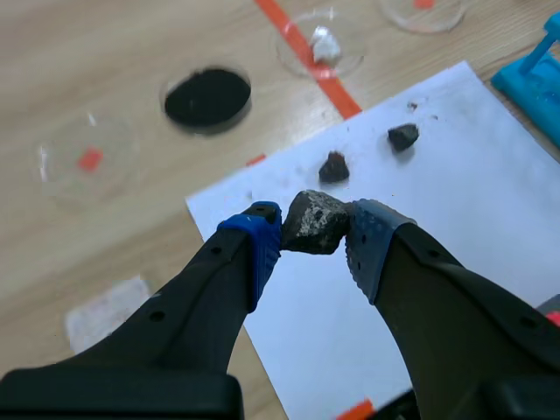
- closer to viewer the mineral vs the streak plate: the mineral
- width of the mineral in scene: 24 millimetres
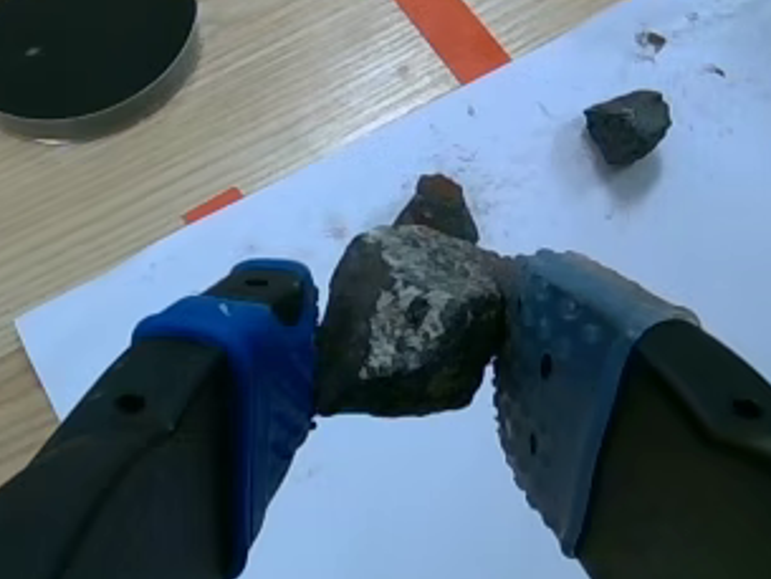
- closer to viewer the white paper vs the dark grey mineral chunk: the dark grey mineral chunk
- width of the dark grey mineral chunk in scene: 26 millimetres
